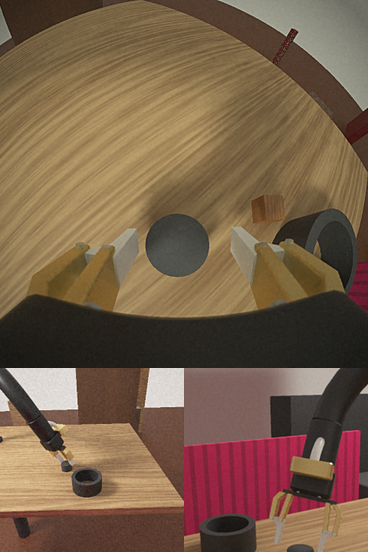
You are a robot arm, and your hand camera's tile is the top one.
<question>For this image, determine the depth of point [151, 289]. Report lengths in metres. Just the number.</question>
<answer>0.125</answer>
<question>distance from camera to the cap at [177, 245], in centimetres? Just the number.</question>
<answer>11.3</answer>
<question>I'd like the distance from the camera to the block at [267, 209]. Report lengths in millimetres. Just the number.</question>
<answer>141</answer>
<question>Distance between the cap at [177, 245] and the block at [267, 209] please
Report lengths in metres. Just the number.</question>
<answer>0.083</answer>
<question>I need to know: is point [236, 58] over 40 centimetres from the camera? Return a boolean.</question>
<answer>False</answer>
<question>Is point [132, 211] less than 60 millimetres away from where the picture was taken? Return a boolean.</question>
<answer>False</answer>
